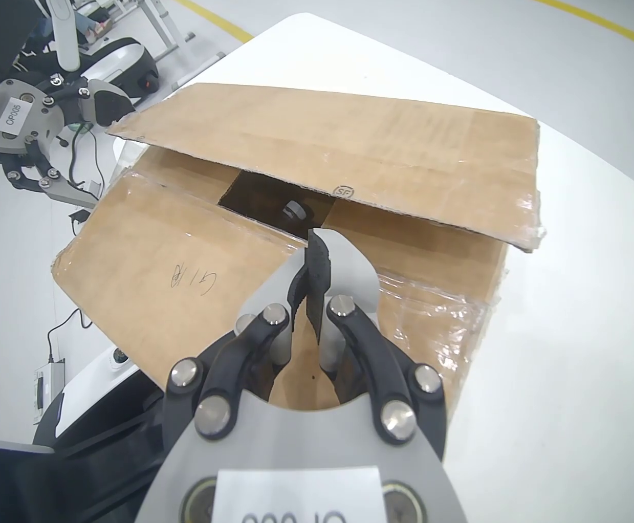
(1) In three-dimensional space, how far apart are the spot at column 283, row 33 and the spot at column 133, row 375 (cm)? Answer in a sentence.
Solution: The segment joining the spot at column 283, row 33 and the spot at column 133, row 375 has a length of 94.1 cm.
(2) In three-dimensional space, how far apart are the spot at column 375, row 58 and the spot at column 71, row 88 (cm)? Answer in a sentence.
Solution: The segment joining the spot at column 375, row 58 and the spot at column 71, row 88 has a length of 47.2 cm.
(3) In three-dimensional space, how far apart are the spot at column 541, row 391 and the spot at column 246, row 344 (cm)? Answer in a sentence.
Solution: The segment joining the spot at column 541, row 391 and the spot at column 246, row 344 has a length of 29.0 cm.
